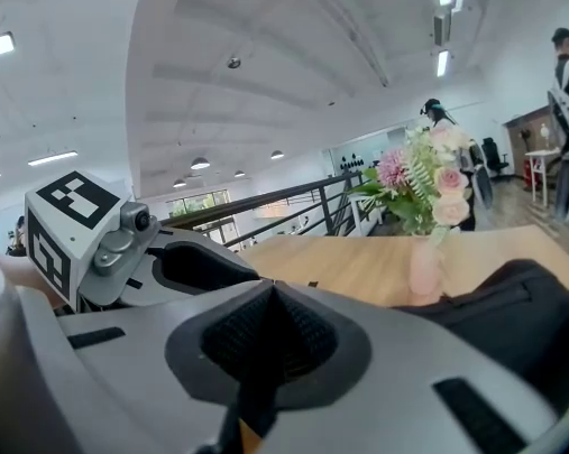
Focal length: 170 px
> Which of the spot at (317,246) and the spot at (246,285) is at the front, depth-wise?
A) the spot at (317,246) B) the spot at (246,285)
B
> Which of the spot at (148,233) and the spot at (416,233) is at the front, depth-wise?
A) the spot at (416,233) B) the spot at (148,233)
B
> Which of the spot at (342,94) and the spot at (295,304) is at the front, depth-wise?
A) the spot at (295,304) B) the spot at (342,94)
A
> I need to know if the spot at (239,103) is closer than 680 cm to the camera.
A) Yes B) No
A
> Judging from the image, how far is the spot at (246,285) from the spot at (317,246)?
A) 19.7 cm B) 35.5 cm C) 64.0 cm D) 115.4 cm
C
